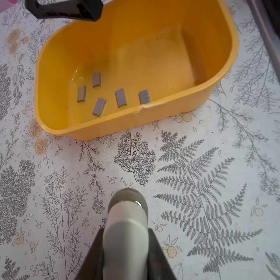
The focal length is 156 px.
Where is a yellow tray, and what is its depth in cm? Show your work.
Location: (127, 121)
Edges: (34, 89), (237, 31)
Span in the image = √((237 - 34)² + (89 - 31)²) = 211 px
Real span ≈ 24.6 cm
Distance = focal length · real span / span in the image = 156 · 24.6 / 211 = 18.2 cm
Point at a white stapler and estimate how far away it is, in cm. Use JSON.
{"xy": [127, 218], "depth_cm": 7.2}
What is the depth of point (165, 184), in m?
0.20
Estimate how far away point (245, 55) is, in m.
0.21
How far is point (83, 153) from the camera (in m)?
0.25
